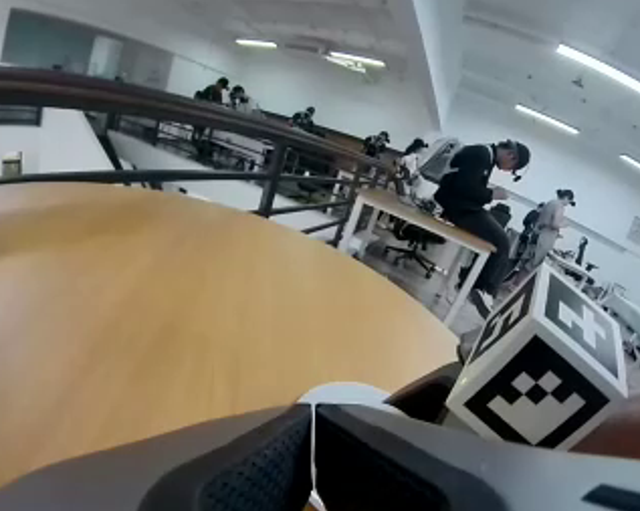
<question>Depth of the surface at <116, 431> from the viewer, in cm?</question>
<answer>18 centimetres</answer>
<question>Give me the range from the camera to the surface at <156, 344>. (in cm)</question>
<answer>27 centimetres</answer>
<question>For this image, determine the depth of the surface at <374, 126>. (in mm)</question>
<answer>5852 millimetres</answer>
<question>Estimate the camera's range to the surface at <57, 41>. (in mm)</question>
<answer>3569 millimetres</answer>
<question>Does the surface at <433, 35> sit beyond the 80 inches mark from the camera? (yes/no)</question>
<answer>yes</answer>
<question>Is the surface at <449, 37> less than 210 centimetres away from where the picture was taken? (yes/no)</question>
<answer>no</answer>
